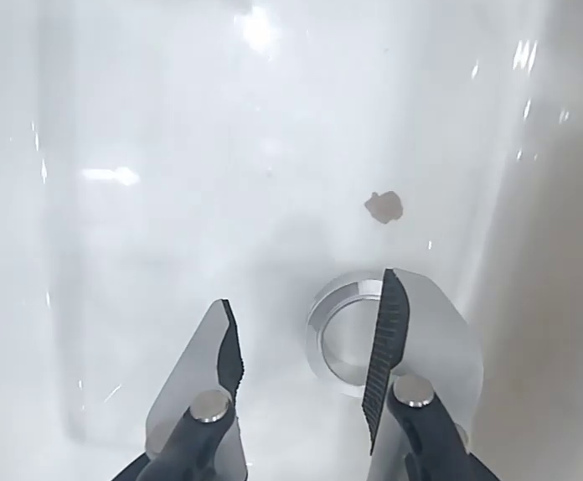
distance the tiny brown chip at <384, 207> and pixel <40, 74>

~13.7 cm.

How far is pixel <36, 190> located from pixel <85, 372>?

~8.0 cm.

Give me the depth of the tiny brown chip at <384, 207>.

~15.6 cm.

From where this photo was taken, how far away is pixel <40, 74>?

~15.8 cm.

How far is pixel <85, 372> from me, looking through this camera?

~18.1 cm.

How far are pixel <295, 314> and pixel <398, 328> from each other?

~7.4 cm.

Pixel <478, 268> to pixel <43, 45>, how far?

~18.1 cm.

